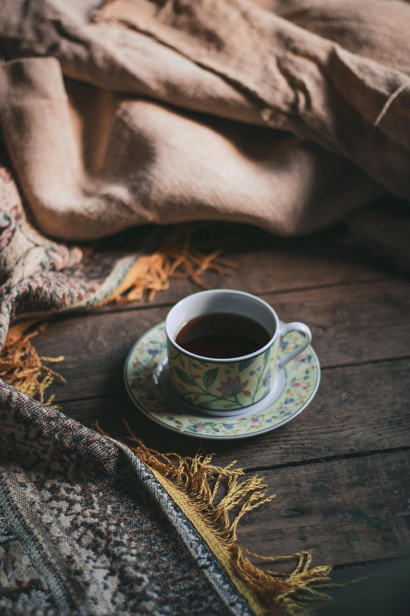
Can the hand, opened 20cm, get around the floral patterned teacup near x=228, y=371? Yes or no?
yes
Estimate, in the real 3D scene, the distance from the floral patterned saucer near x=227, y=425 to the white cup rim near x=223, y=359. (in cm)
5.1
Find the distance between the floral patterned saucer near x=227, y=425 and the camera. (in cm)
45.6
